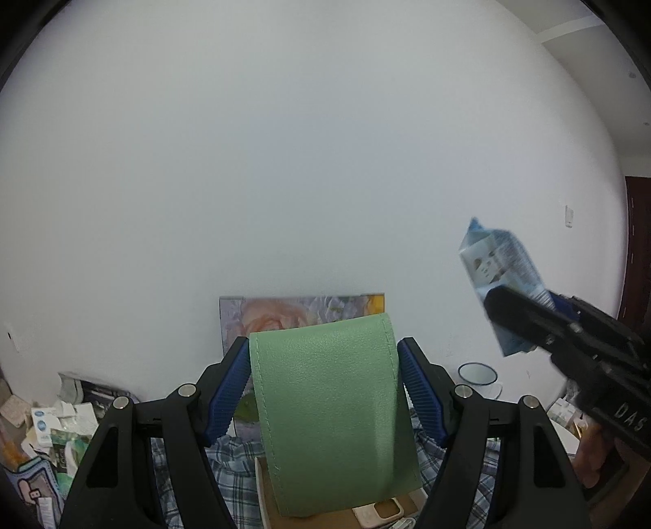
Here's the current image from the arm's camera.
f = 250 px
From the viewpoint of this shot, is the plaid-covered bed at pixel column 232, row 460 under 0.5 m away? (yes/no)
Yes.

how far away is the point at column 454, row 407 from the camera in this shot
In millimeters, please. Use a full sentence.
The camera is separated from the point at column 454, row 407 by 65 mm.

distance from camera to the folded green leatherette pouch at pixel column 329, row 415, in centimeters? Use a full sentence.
The camera sees the folded green leatherette pouch at pixel column 329, row 415 at a depth of 9.2 cm.

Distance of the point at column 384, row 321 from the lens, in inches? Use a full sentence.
The camera sees the point at column 384, row 321 at a depth of 4.5 in.

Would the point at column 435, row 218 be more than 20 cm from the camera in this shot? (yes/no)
Yes.

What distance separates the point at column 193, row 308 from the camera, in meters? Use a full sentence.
The z-distance from the camera to the point at column 193, row 308 is 0.402 m.

